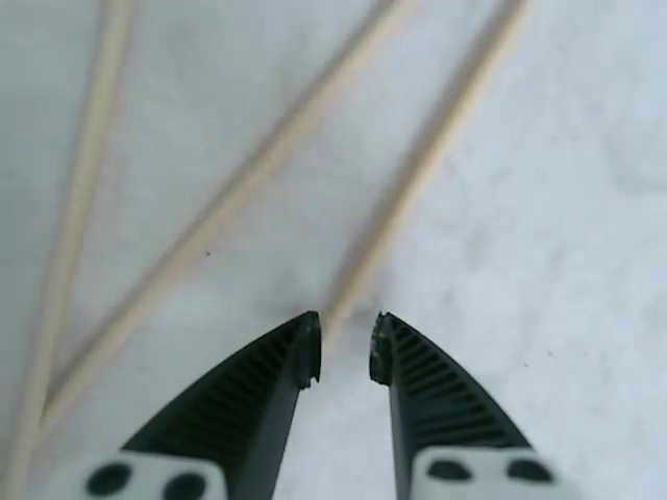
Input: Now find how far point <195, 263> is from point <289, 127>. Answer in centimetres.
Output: 5.9 cm
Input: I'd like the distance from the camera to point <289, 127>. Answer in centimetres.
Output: 15.4 cm
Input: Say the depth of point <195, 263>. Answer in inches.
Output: 6.7 in
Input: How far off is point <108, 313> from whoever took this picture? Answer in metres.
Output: 0.174 m
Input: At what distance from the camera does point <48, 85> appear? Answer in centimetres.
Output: 14.8 cm
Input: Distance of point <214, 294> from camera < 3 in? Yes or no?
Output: no
